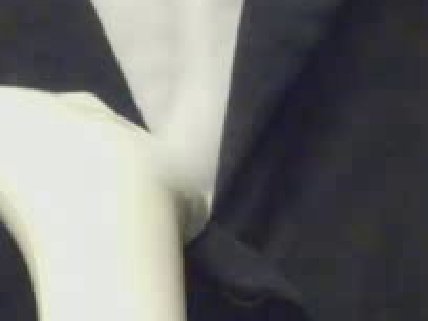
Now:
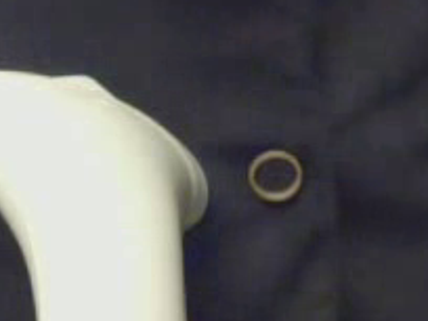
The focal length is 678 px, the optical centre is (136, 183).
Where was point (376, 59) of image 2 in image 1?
out of view
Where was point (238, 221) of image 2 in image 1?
out of view
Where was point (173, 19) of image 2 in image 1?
out of view
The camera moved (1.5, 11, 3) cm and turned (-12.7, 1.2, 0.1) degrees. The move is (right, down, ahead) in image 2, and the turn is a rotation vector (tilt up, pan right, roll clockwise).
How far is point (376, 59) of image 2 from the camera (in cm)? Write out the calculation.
Match in image 1: out of view, so can't triangulate
Estimated depth ≈ 28.1 cm
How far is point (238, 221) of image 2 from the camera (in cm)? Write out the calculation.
Match in image 1: out of view, so can't triangulate
Estimated depth ≈ 28.6 cm
